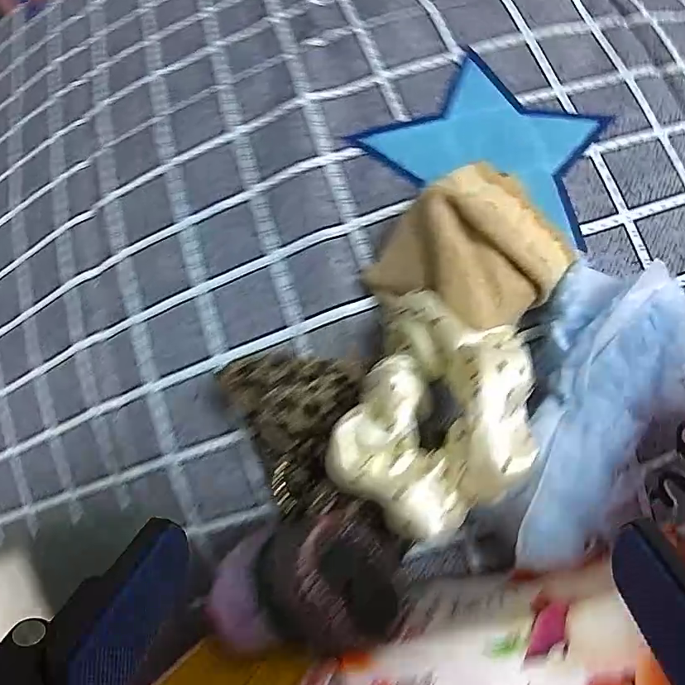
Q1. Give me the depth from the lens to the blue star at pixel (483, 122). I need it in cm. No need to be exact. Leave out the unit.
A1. 23

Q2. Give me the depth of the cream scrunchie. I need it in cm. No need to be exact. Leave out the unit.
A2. 17

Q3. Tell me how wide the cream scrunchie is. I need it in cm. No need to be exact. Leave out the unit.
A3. 7

